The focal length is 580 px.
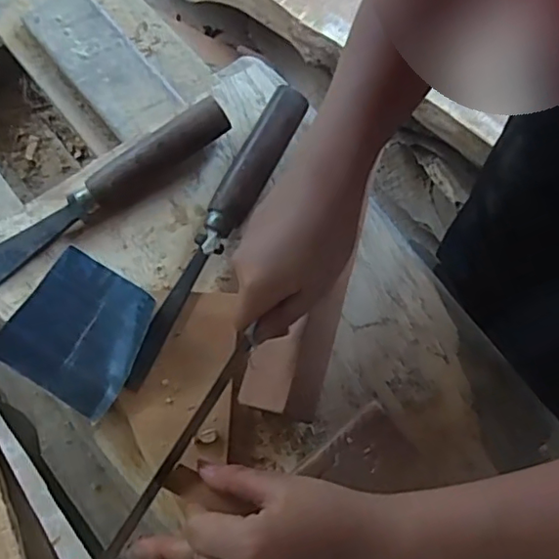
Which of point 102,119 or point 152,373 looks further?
point 102,119

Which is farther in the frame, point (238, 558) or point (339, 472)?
point (339, 472)

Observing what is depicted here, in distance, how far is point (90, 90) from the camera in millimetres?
538

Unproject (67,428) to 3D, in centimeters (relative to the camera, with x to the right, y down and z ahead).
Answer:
(-16.2, 11.4, 45.1)

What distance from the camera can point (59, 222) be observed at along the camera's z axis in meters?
0.466

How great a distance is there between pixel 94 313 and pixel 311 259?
0.619 feet

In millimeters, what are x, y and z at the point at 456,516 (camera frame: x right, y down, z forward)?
(94, 126, 309)

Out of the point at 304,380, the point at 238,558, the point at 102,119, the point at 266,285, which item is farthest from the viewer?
the point at 102,119

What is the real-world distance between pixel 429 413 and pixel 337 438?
9.7 cm

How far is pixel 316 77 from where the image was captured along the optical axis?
1248 mm

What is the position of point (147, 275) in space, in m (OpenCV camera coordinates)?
(-0.105, -0.004, 0.465)

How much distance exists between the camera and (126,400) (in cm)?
42.6

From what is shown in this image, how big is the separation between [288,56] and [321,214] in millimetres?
1069

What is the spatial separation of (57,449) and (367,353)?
0.248m

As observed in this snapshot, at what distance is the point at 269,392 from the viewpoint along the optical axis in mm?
404

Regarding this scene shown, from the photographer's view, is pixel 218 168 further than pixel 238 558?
Yes

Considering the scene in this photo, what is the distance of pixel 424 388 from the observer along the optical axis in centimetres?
43.3

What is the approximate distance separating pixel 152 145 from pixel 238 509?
27.7 centimetres

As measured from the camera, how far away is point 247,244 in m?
0.357

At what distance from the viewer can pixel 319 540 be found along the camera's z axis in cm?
30.4

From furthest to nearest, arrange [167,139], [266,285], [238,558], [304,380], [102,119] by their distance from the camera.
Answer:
[102,119] > [167,139] > [304,380] > [266,285] > [238,558]

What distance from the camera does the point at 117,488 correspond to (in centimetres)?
43.7

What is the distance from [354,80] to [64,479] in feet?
1.163
